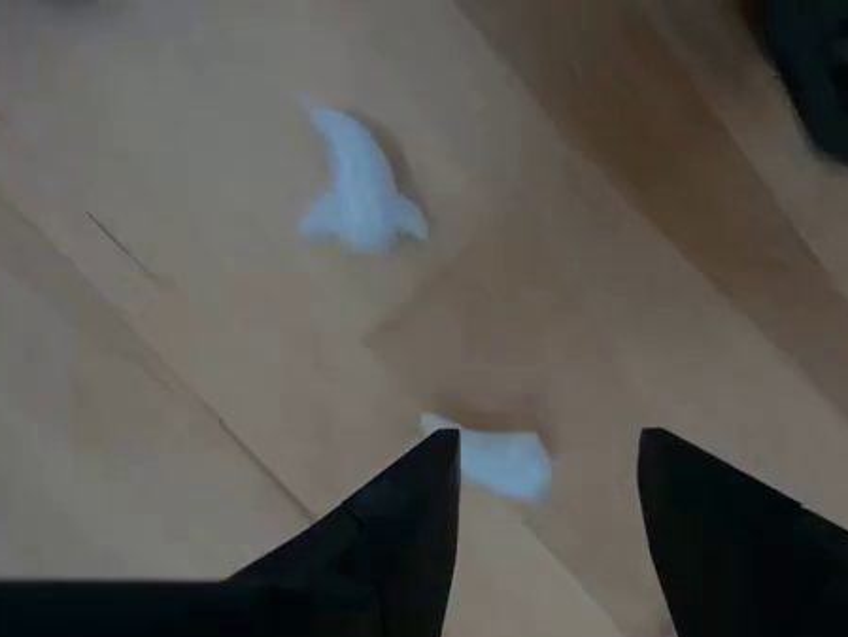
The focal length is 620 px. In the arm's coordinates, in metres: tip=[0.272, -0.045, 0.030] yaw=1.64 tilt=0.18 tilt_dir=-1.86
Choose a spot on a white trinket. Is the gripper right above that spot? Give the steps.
White trinket: pixel (495, 460)
Going straight down, the gripper lands at: (571, 380)
Error right in the image ≈ -0.018 m
Error up in the image ≈ -0.022 m
Image right, in the arm's axes = (cos(yaw), sin(yaw)) = (cos(1.64), sin(1.64)) = (-0.069, 0.998)
Image up, in the arm's axes = (-sin(yaw), cos(yaw)) = (-0.998, -0.069)
Move = error right × image right + error up × image up = -0.018 × (-0.069, 0.998) + (-0.022) × (-0.998, -0.069) = (0.023, -0.016) m
Target = tip + move = (0.272, -0.045) + (0.023, -0.016) = (0.295, -0.061) m
Distance to move = √(0.023² + (-0.016)²) = 0.028 m
Lined up (within 0.02 m)? 0.028 ≥ 0.02, so no
